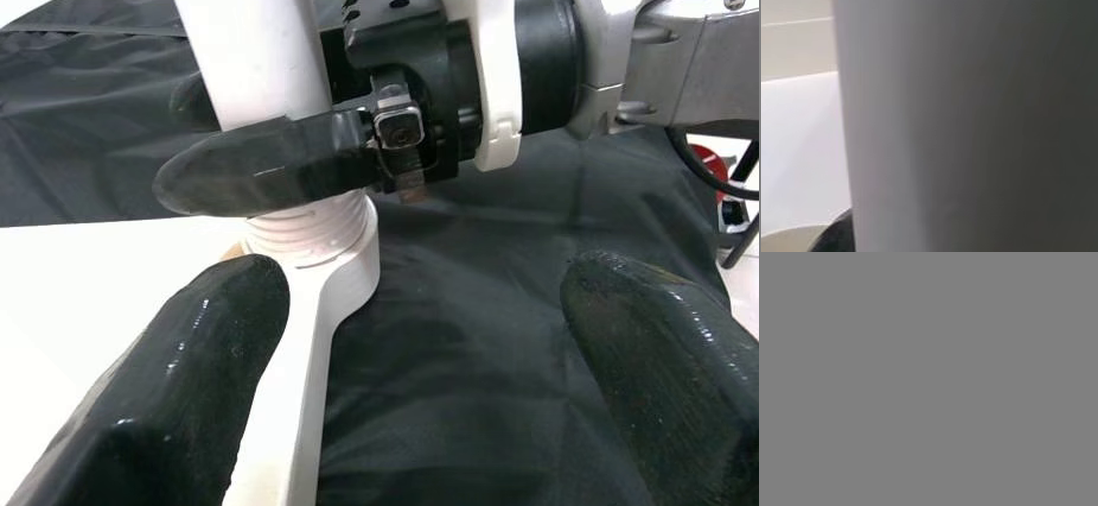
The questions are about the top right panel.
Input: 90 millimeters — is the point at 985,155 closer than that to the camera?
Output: yes
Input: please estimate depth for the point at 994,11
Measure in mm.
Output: 46 millimeters
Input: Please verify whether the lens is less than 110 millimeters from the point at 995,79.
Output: yes
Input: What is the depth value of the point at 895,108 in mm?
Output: 54 millimeters
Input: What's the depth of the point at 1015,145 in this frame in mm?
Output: 49 millimeters
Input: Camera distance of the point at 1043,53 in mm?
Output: 46 millimeters
